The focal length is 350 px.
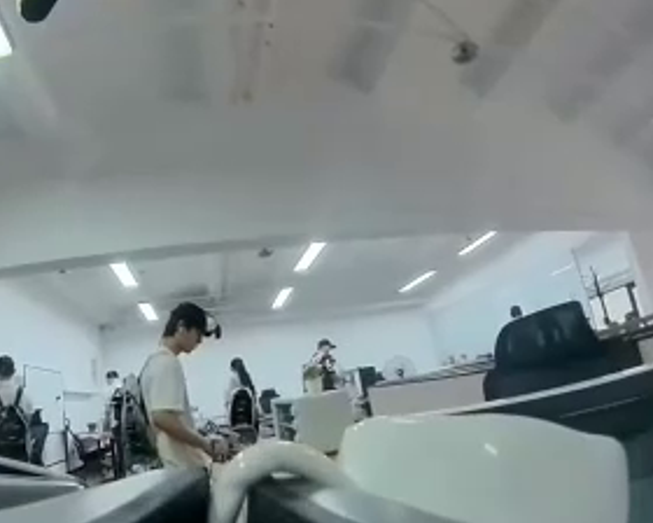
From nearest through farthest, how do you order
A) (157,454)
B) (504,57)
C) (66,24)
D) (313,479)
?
1. (313,479)
2. (157,454)
3. (66,24)
4. (504,57)

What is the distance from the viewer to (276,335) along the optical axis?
17.053ft

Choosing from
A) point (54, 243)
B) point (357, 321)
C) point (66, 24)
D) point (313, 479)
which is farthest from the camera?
point (357, 321)

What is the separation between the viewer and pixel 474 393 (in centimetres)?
131.2

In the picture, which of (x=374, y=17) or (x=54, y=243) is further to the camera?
(x=374, y=17)

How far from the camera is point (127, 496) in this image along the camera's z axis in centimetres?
6.5

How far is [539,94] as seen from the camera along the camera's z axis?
12.671 ft

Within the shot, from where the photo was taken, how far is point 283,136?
305.7 cm

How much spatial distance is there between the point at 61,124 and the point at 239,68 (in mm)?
1561

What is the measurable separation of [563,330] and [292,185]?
7.577 ft

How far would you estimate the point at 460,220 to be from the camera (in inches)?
137.40

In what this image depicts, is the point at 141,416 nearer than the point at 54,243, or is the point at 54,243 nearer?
the point at 141,416

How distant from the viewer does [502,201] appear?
3768 millimetres

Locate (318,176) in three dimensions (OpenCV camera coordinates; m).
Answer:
(-0.057, -0.735, 3.058)

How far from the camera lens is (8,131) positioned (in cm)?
213.0

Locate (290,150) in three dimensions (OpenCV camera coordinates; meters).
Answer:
(-0.291, -0.969, 3.037)

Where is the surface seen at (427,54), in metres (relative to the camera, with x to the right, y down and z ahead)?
(0.996, -1.897, 3.137)

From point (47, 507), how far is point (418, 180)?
3.601m

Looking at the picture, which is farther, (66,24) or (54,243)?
(54,243)

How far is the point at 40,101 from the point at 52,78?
0.811 ft

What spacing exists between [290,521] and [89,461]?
18.681 ft

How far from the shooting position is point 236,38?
7.741 ft

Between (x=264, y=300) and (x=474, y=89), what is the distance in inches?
151.54
